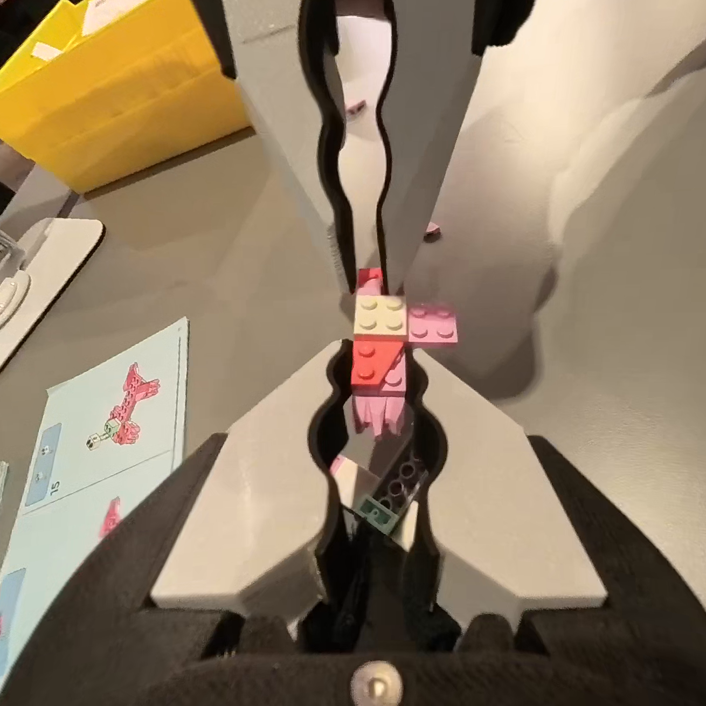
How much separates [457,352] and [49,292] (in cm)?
38.8

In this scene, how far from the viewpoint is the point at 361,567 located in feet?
0.522

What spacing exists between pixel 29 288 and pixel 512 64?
0.445 metres

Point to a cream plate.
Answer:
(380, 319)

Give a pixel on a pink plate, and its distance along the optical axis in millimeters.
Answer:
(433,327), 137 millimeters

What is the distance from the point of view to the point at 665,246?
0.572ft

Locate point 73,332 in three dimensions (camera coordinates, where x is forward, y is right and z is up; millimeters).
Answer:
(361, -218, 12)

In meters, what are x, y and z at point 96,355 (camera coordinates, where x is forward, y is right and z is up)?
(0.328, -0.183, -0.005)

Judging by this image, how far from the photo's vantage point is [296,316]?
253 mm

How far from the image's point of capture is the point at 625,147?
0.211m

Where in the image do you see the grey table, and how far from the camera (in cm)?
(649, 381), 14.9 cm

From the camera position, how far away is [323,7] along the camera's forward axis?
0.408 feet

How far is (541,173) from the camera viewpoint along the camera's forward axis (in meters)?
0.227

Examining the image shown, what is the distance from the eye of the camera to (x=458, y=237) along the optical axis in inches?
9.03

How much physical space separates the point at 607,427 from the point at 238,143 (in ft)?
1.255

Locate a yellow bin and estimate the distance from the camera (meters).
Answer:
(105, 101), 0.407 meters

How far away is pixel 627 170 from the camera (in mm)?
204
